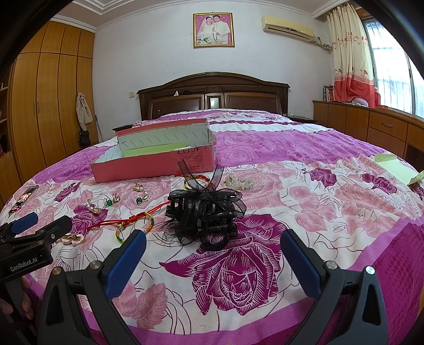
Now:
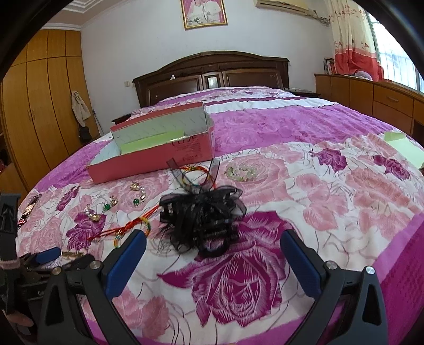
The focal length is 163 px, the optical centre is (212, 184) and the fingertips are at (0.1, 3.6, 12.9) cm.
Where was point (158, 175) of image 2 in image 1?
[161, 180]
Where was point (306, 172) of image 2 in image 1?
[298, 185]
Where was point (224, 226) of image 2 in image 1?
[226, 221]
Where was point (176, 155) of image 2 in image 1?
[179, 163]
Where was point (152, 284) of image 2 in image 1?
[154, 272]
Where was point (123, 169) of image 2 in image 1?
[126, 171]
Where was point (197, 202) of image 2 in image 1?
[203, 198]
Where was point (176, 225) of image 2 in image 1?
[181, 219]
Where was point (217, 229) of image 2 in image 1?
[220, 223]
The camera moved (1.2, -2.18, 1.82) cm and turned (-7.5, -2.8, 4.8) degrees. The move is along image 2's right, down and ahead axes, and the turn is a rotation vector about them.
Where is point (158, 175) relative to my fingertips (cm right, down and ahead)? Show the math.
In image 1: (161, 180)
Lens distortion: small
Without the rotation = (161, 180) rotated by (7.5, 2.8, -4.8) degrees = (168, 163)
Shift in y = 163 − 175 = -12 px
Pixels from centre = 163 − 184 = -21 px
Depth = (focal length × move down − pixels from centre × move ahead) / shift = (163 × (-2.18) − (-21) × 1.82) / (-12) = (-355.34 − (-38.22)) / (-12) = -317.12 / (-12) = 26.4 cm
Right of the camera ≈ -9.1 cm
Down from the camera ≈ -1.5 cm
From the fingertips = (right, down, depth) − fingertips = (-9.1, -1.5, 26.4) − (0.1, 3.6, 12.9) = (-9.2, -5.1, 13.5) cm
Between the fingers? no
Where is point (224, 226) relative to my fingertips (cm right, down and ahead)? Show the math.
In image 1: (226, 221)
Lens distortion: small
Without the rotation = (226, 221) rotated by (7.5, 2.8, -4.8) degrees = (236, 198)
Shift in y = 198 − 226 = -28 px
Pixels from centre = 198 − 184 = 14 px
Depth = (focal length × move down − pixels from centre × move ahead) / shift = (163 × (-2.18) − 14 × 1.82) / (-28) = (-355.34 − 25.48) / (-28) = -380.82 / (-28) = 13.6 cm
Right of the camera = (x − centre x) × depth / focal length = (224 − 212) × 13.6 / 163 = 1.0 cm
Down from the camera = (y − centre y) × depth / focal length = (226 − 184) × 13.6 / 163 = 3.5 cm
From the fingertips = (right, down, depth) − fingertips = (1.0, 3.5, 13.6) − (0.1, 3.6, 12.9) = (0.9, -0.1, 0.7) cm
Between the fingers? maybe
